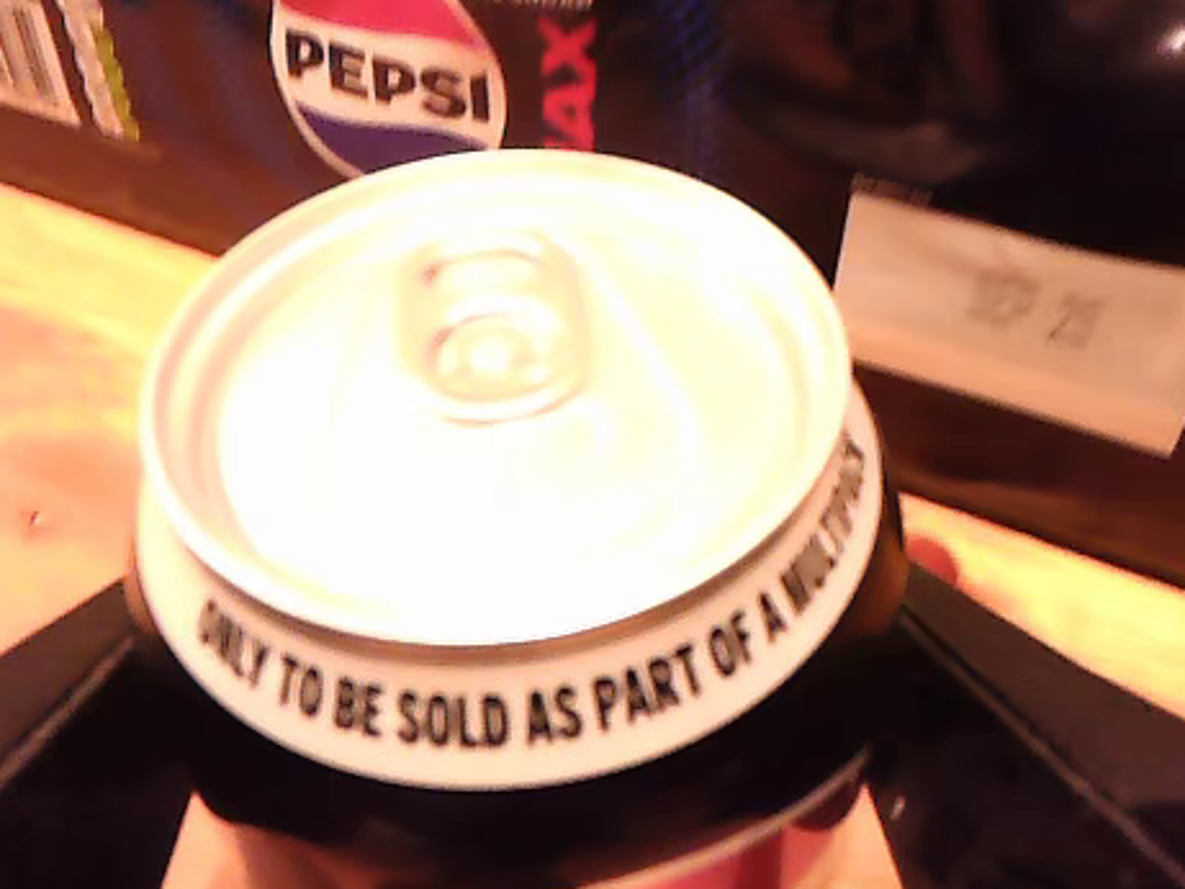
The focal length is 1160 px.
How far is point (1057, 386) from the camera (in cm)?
20.3
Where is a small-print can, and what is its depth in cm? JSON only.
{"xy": [520, 587], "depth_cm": 6.9}
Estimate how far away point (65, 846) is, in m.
0.090
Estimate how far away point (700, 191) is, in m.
0.101
